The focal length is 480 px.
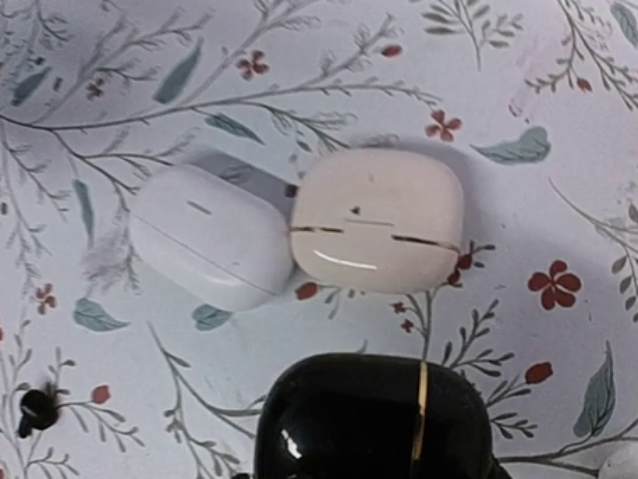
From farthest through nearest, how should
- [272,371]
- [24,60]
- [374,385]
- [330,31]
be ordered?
[24,60] → [330,31] → [272,371] → [374,385]

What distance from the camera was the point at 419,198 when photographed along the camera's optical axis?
13.6cm

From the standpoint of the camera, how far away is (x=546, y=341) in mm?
139

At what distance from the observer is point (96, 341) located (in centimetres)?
18.3

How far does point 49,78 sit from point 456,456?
263 millimetres

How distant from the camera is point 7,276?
0.205 metres

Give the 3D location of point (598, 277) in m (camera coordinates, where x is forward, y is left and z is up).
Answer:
(0.138, -0.092, -0.012)

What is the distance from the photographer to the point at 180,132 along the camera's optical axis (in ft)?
0.627

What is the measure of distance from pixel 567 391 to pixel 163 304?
0.149 m

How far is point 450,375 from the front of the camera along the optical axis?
8.2 cm

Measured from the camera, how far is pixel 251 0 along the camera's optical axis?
19.7cm

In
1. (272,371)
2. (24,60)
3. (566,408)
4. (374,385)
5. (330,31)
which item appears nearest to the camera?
(374,385)

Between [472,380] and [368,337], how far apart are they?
3.7 cm

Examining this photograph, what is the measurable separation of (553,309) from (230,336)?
0.368 ft

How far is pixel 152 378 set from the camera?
0.566 feet

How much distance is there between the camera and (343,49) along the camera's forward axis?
0.179 m

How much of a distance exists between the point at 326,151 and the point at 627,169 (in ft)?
0.360

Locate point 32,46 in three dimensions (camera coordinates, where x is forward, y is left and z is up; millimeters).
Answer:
(238, 176, 116)

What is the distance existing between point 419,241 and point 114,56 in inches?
7.10

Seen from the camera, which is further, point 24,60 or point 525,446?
point 24,60

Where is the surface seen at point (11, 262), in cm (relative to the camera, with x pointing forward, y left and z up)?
(20.6, 15.5, -1.1)

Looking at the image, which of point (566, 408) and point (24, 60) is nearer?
point (566, 408)

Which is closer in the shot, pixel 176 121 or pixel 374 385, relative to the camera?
pixel 374 385
